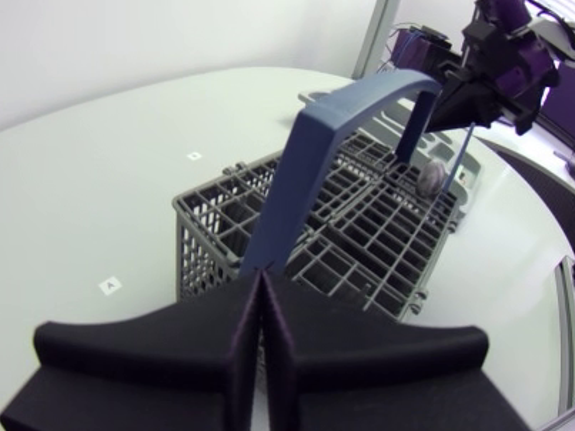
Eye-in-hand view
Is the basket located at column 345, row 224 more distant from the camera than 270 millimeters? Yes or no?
No.
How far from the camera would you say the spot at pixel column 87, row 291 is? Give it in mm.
About 241 millimeters.
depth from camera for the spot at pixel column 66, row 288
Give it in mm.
About 233 millimeters.
